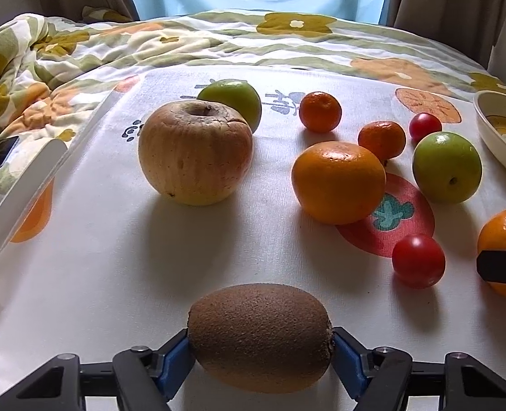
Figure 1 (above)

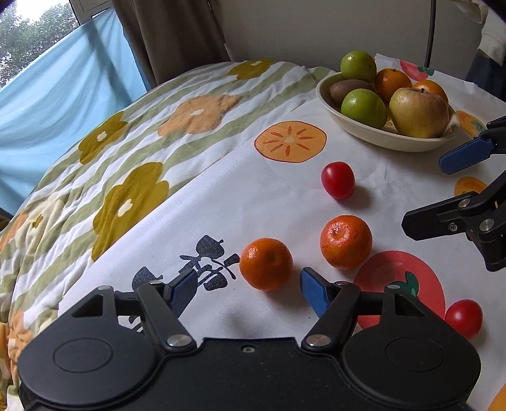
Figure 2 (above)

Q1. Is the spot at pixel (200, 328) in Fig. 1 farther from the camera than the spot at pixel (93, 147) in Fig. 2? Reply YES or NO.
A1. NO

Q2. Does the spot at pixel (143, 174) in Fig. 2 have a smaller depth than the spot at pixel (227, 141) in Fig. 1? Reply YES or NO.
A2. NO

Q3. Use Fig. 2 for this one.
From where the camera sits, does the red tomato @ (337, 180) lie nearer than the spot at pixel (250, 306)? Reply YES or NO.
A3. NO

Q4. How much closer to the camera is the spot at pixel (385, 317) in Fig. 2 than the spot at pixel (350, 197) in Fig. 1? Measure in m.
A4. 0.121 meters

